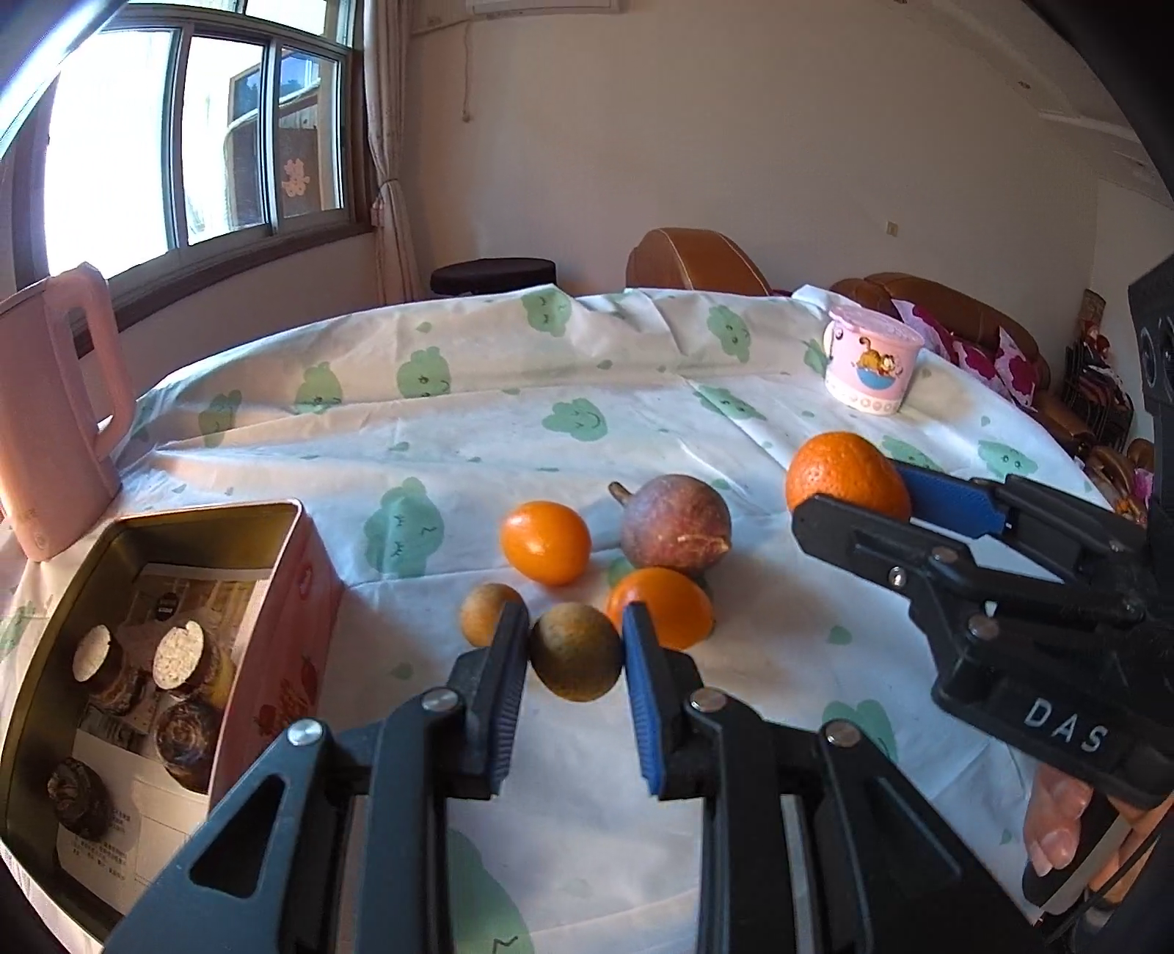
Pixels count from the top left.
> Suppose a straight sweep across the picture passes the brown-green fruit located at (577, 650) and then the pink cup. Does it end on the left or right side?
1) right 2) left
1
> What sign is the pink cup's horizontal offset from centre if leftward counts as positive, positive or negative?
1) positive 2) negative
2
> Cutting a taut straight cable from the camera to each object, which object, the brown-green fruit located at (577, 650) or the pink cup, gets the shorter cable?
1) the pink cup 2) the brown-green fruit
2
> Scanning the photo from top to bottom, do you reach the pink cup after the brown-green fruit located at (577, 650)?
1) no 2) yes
1
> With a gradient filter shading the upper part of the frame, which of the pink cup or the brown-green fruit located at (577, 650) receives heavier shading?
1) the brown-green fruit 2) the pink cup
2
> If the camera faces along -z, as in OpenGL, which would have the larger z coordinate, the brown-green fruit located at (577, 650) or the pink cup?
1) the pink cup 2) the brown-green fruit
2
